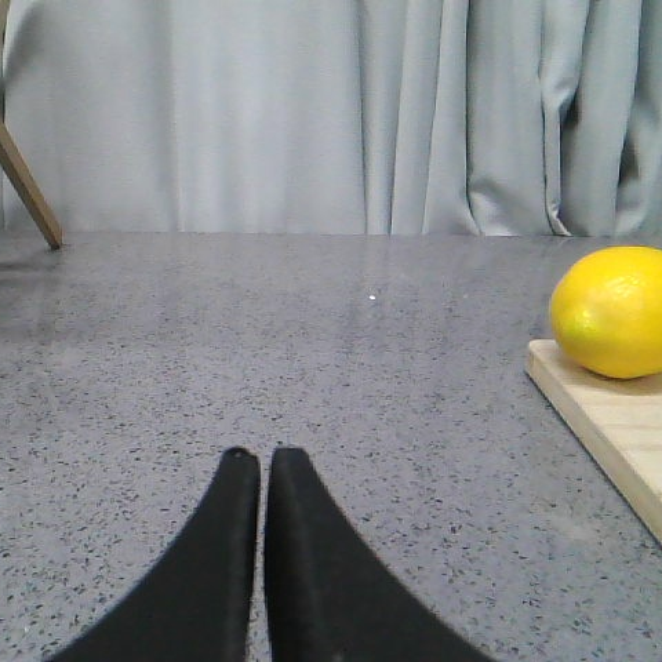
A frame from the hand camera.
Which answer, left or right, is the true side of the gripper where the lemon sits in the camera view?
Right.

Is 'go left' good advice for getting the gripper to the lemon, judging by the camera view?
No.

